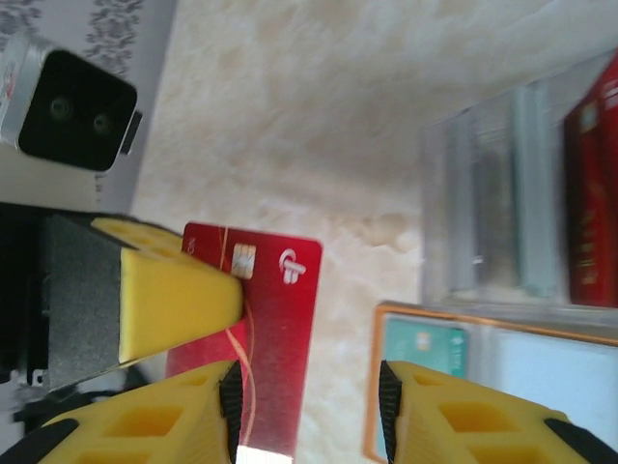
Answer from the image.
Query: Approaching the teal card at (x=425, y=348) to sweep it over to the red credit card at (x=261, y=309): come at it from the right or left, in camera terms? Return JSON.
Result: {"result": "right"}
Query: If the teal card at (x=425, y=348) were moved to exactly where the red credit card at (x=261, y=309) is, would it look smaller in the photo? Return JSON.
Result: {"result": "no"}
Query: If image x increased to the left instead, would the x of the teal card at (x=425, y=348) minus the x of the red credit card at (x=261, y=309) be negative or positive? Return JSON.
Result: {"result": "negative"}
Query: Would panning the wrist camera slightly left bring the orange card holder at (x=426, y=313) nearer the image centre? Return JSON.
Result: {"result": "no"}
